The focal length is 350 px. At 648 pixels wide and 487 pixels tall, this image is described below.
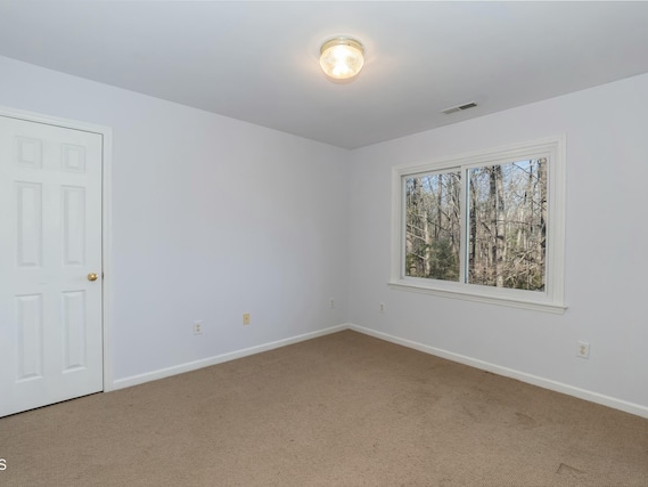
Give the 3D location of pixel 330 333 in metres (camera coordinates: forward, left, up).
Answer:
(4.48, -0.09, -1.17)

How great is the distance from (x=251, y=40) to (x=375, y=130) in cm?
197

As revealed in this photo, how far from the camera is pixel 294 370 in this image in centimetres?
331

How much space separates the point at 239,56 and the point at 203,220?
1.59 meters

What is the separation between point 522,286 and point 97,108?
3.93 meters

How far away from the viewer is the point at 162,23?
77.5 inches

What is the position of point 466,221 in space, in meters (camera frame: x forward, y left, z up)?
(3.57, -1.49, 0.23)

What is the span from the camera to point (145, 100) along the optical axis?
9.83ft

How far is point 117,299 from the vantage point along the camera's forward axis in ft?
9.50

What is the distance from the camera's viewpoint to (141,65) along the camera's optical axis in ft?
8.12

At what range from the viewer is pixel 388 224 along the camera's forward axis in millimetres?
4232

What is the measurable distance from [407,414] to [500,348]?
129 cm

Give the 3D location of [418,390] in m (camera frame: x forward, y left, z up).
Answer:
(2.85, -0.79, -1.22)

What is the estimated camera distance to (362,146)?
450 cm

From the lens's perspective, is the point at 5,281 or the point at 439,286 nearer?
the point at 5,281

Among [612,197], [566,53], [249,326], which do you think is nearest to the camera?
[566,53]

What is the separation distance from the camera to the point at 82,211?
273cm

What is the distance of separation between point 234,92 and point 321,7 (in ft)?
4.35

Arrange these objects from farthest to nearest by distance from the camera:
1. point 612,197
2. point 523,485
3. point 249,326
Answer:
1. point 249,326
2. point 612,197
3. point 523,485

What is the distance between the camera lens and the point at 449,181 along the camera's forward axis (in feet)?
12.2

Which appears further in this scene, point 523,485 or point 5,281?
point 5,281

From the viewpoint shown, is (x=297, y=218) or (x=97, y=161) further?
(x=297, y=218)

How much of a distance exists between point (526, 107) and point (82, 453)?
411 cm
